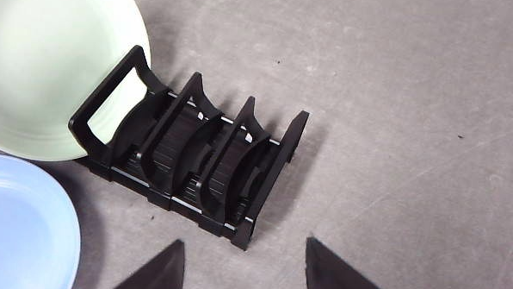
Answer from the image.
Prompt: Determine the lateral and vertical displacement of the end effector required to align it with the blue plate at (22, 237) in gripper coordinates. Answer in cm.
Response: left by 19.8cm, down by 11.9cm

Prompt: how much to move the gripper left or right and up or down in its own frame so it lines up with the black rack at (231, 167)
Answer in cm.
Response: left by 1.4cm, down by 7.5cm

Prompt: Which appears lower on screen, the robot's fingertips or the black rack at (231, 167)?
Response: the robot's fingertips

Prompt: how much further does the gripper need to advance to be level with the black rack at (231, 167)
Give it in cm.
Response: about 25.0cm

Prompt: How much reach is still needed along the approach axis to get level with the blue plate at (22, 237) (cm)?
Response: about 19.5cm

